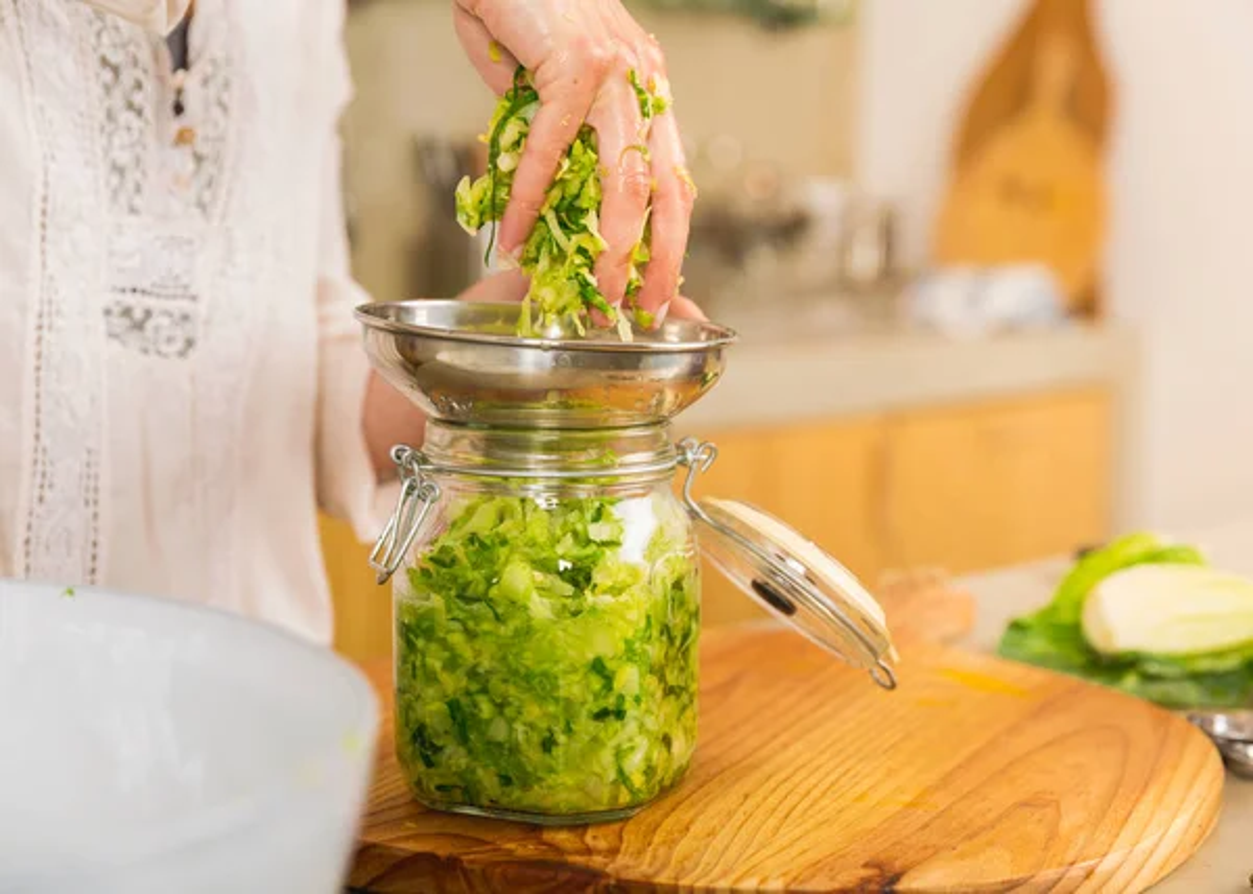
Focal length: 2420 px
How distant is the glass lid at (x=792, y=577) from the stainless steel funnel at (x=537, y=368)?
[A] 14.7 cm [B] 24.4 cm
A

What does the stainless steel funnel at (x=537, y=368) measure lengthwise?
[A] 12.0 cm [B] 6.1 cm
A

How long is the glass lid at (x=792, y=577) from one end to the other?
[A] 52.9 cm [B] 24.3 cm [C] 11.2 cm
C

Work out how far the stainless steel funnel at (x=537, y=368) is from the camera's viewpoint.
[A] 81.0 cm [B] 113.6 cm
A

